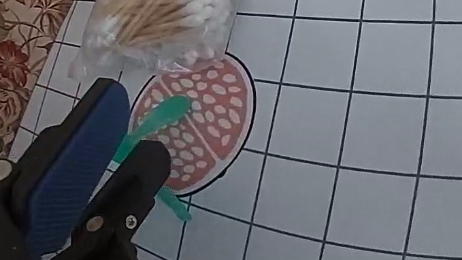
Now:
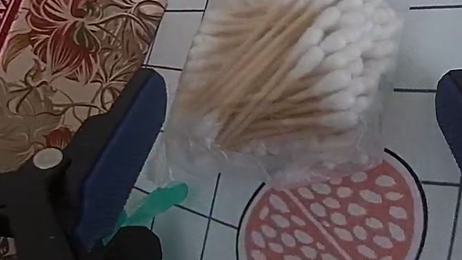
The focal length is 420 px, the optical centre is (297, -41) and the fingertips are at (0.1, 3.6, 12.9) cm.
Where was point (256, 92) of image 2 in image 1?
[143, 5]
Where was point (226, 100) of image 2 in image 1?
[123, 10]
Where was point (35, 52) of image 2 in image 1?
out of view
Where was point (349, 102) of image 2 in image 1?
[198, 8]
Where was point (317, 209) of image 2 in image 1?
[182, 98]
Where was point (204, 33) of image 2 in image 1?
out of view
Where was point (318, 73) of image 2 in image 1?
out of view
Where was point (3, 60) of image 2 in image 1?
out of view
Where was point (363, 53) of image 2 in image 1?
out of view
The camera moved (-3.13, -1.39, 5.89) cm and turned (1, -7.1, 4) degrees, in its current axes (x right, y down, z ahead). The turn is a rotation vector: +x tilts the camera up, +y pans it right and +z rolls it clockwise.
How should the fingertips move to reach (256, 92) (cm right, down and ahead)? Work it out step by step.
In image 1: (143, 5)
Lens distortion: small
Without the rotation = (143, 5) rotated by (-1, 7.1, -4) degrees = (203, 19)
Disparity in y = 19 − 92 = -73 px
Pixels from centre = 19 − (-41) = 60 px
Depth = (focal length × move down − pixels from centre × move ahead) ÷ disparity = (420 × (-1.39) − 60 × 5.89) ÷ (-73) = (-583.8 − 353.4) ÷ (-73) = -937.2 ÷ (-73) = 12.8 cm
Right of the camera ≈ -1.3 cm
Down from the camera ≈ 4.2 cm
Offset = (right, down, depth) − fingertips = (-1.3, 4.2, 12.8) − (0.1, 3.6, 12.9) = (-1.4, 0.6, -0.1) cm
If I closed now, would that point be between the fingertips? yes
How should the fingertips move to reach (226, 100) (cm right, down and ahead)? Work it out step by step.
In image 1: (123, 10)
Lens distortion: significant, but it mostly cancels in the depth
Without the rotation = (123, 10) rotated by (-1, 7.1, -4) degrees = (185, 25)
Disparity in y = 25 − 100 = -75 px
Pixels from centre = 25 − (-41) = 66 px
Depth = (focal length × move down − pixels from centre × move ahead) ÷ disparity = (420 × (-1.39) − 66 × 5.89) ÷ (-75) = (-583.8 − 388.74) ÷ (-75) = -972.54 ÷ (-75) = 13.0 cm
Right of the camera ≈ -2.3 cm
Down from the camera ≈ 4.6 cm
Offset = (right, down, depth) − fingertips = (-2.3, 4.6, 13.0) − (0.1, 3.6, 12.9) = (-2.4, 1.0, 0.1) cm
If I closed now, would that point be between the fingertips? maybe
